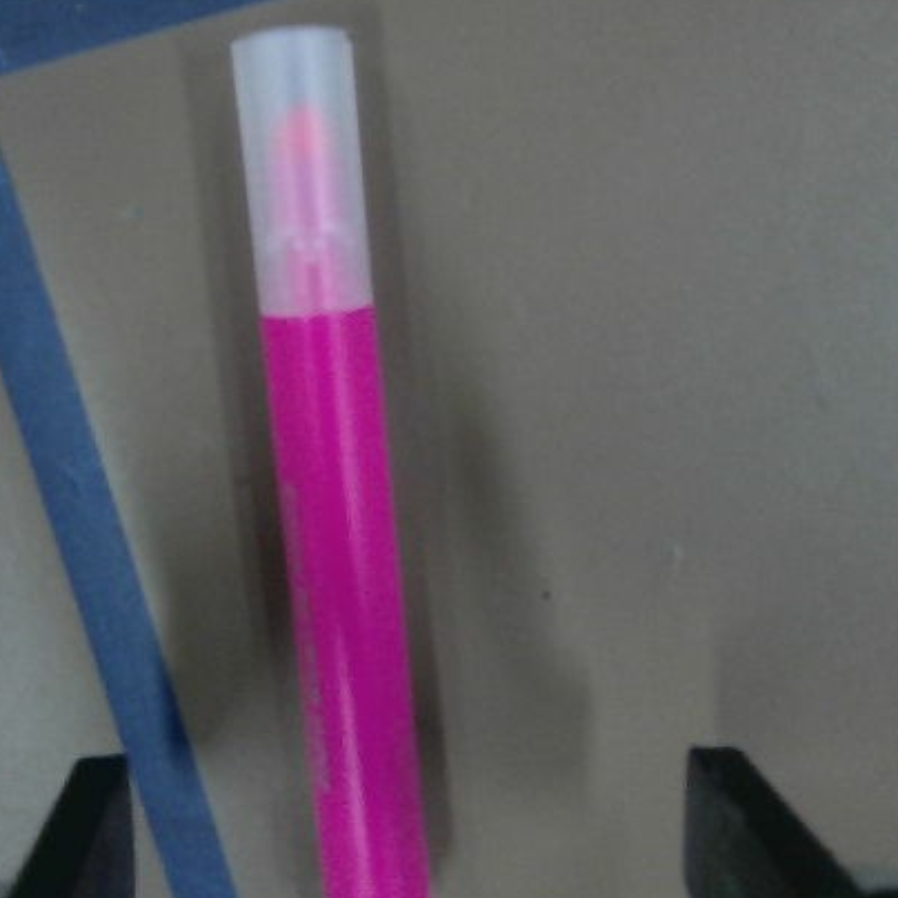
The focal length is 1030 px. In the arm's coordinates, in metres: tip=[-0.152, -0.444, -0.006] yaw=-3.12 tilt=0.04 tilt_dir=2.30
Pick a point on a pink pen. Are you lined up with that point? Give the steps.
Pink pen: pixel (290, 70)
Where the gripper would land: (403, 788)
Gap right in the picture ≈ -0.015 m
Gap up in the picture ≈ 0.105 m
Picture right, in the arm's axes = (cos(yaw), sin(yaw)) = (cos(-3.12), sin(-3.12)) = (-1.000, -0.022)
Picture up, in the arm's axes = (-sin(yaw), cos(yaw)) = (0.022, -1.000)
Move = gap right × picture right + gap up × picture up = -0.015 × (-1.000, -0.022) + 0.105 × (0.022, -1.000) = (0.017, -0.105) m
New position = tip + move = (-0.152, -0.444) + (0.017, -0.105) = (-0.135, -0.549) m
Distance to move = √(0.017² + (-0.105)²) = 0.106 m
Lined up (within 0.02 m)? 0.106 ≥ 0.02, so no
